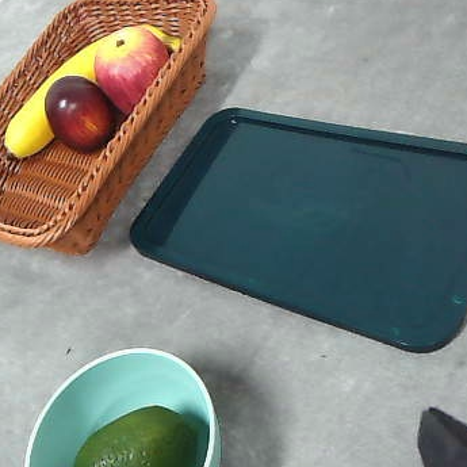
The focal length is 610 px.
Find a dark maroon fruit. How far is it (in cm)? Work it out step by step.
Pixel: (79, 111)
Edge pixels: (52, 127), (106, 100)
Apparent size = sqrt((106 - 52)^2 + (127 - 100)^2) = 60 px
True size ≈ 5.5 cm
Distance from the camera = focal length * true size / apparent size = 610 * 5.5 / 60 = 55.9 cm
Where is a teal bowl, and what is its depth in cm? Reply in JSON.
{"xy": [60, 421], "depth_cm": 38.2}
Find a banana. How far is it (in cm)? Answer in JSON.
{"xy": [30, 127], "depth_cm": 57.9}
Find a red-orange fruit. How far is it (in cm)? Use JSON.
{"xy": [131, 69], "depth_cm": 53.0}
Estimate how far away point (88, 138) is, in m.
0.55
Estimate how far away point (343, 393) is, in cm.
37.6
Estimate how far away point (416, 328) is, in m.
0.38
